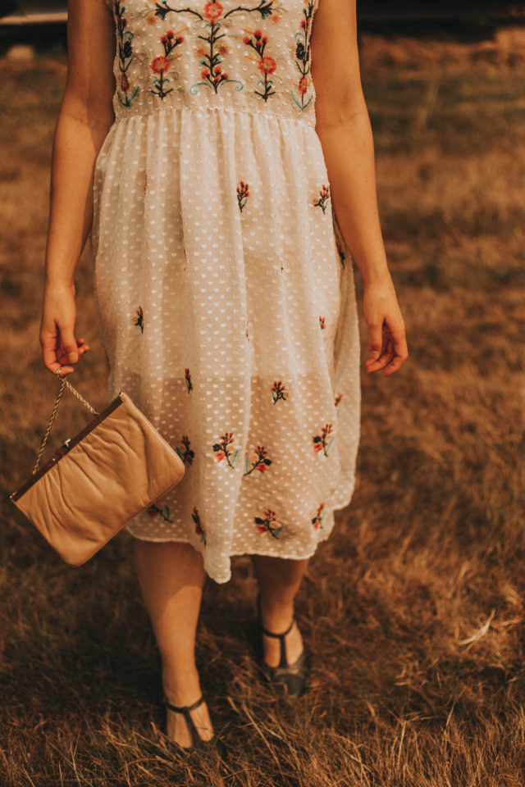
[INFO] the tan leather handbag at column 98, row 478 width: 0.23 m
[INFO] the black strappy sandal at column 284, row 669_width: 0.09 m
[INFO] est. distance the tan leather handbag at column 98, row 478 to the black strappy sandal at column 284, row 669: 0.60 m
